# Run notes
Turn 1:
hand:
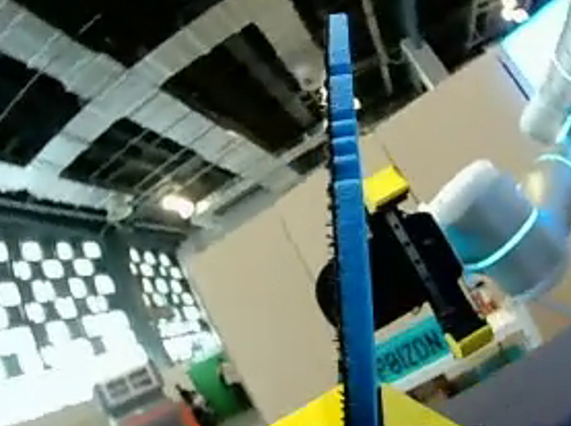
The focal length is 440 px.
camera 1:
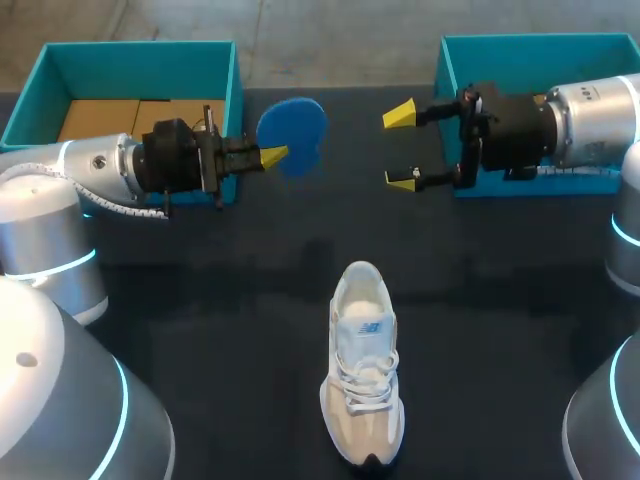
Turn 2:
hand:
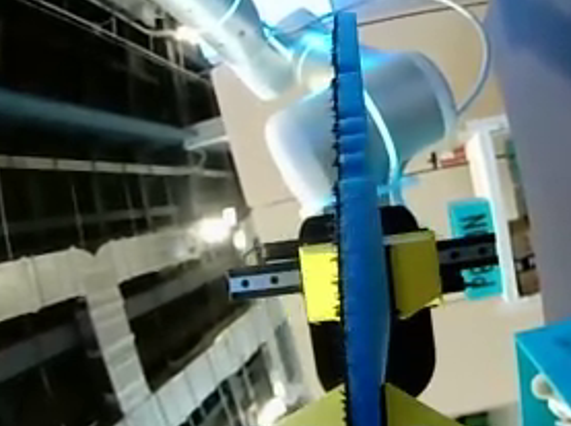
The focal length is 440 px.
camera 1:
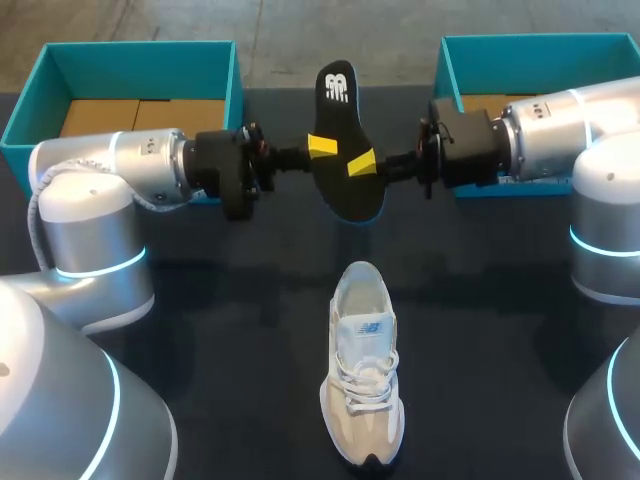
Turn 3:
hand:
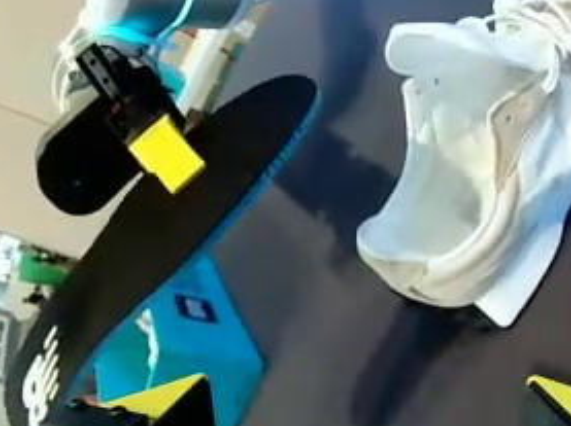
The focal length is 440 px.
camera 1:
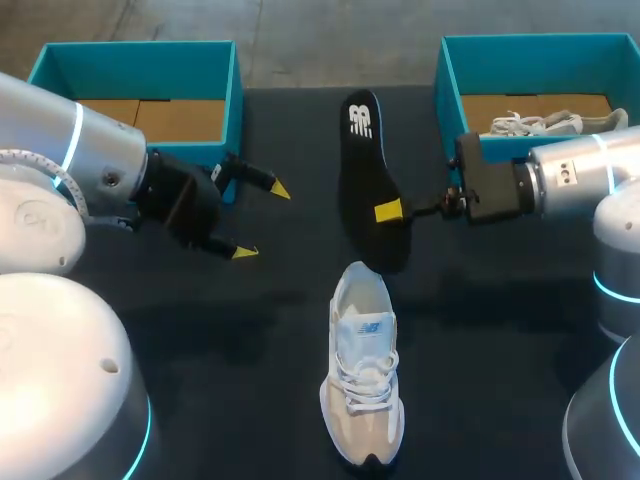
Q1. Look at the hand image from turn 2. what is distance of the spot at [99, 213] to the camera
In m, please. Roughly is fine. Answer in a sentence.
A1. I'd say 5.5 m.

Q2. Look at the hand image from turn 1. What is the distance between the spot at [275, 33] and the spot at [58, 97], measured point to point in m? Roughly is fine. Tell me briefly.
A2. roughly 3.1 m

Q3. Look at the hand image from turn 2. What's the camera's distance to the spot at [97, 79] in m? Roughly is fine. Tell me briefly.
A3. Roughly 5.7 m.

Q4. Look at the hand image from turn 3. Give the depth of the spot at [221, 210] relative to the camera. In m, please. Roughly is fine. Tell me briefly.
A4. Roughly 0.2 m.

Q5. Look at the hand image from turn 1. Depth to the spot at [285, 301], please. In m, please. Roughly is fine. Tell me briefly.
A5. Somewhere near 2.7 m.

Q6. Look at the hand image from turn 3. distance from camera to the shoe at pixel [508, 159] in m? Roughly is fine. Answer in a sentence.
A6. That's 0.2 m.

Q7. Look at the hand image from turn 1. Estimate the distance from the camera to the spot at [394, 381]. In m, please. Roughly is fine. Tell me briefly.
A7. Around 1.7 m.

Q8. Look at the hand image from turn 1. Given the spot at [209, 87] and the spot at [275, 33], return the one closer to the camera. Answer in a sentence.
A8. That's the spot at [275, 33].

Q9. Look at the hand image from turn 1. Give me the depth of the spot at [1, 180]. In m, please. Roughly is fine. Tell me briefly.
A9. Somewhere near 5.8 m.

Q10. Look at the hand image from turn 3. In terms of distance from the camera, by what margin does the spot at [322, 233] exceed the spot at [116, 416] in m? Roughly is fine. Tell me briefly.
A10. About 0.4 m further away.

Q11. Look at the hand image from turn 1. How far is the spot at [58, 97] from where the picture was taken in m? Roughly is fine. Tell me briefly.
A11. About 5.2 m.

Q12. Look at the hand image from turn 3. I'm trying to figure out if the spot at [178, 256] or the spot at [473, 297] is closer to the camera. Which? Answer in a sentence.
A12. The nearer one is the spot at [178, 256].

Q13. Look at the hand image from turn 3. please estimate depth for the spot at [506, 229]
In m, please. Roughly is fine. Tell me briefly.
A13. Depth: 0.2 m.

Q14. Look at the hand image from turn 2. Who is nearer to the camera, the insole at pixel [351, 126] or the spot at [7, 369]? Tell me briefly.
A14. The insole at pixel [351, 126].

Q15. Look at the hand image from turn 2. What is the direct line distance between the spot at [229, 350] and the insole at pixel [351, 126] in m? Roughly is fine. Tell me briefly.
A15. Roughly 7.2 m in a straight line.

